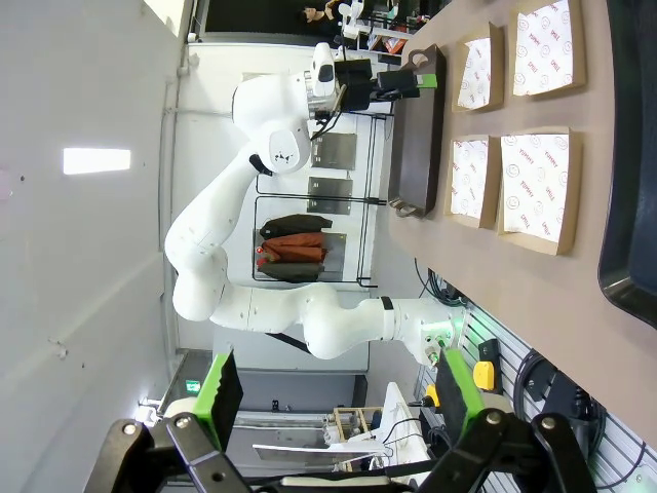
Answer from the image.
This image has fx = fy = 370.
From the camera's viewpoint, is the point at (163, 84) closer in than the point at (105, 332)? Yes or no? no
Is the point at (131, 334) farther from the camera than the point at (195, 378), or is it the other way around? the point at (195, 378)
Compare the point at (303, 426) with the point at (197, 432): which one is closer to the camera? the point at (197, 432)
